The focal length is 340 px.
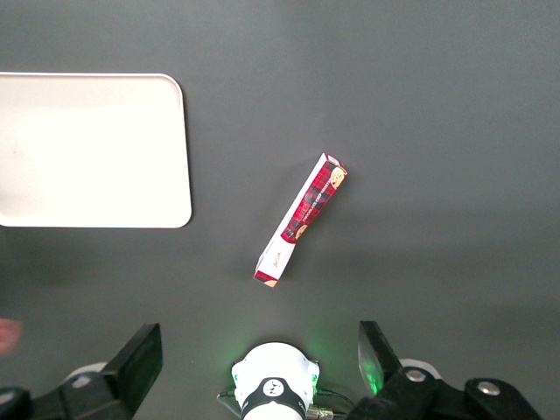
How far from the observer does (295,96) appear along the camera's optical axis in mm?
563

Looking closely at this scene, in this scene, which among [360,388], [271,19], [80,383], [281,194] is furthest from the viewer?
[360,388]

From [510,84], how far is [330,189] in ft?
1.142

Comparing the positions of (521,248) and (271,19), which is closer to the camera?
(271,19)

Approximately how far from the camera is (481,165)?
0.592 m

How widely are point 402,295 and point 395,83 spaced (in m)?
0.396

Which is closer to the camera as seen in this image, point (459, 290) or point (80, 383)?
point (80, 383)

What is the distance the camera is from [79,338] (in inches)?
27.86

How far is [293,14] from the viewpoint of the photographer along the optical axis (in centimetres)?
52.8

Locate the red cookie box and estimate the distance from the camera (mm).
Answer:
[302,220], 550 mm

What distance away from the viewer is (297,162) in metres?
0.598

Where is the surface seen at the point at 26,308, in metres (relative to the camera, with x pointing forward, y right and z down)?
(0.686, -0.520, 0.191)

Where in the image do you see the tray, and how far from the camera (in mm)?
[88,149], 592 mm

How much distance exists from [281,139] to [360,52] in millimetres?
187

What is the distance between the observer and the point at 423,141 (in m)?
0.582

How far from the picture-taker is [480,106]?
0.563m

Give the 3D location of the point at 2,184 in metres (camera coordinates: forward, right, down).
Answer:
(0.609, -0.506, -0.055)

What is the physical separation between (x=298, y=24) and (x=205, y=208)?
0.346 metres

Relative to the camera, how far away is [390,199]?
0.615 m
